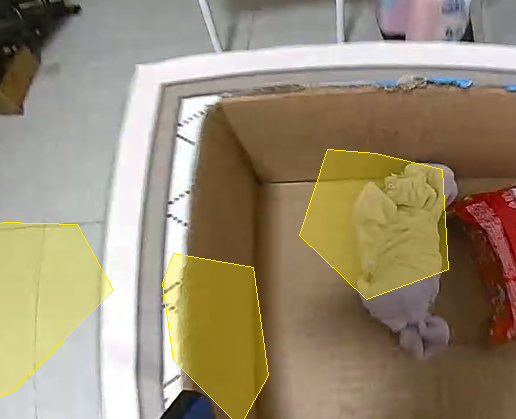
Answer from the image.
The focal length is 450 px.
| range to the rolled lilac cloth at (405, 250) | 24 cm |
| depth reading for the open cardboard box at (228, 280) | 25 cm |
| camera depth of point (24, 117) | 140 cm |
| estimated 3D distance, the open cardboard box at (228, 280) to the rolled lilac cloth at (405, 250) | 10 cm |
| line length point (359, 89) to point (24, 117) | 151 cm |
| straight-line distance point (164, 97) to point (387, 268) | 25 cm |
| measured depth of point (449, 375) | 25 cm |
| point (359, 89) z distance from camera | 21 cm |
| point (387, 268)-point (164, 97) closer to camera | Point (387, 268) |
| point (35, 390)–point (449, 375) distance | 120 cm |
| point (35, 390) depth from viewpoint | 108 cm |
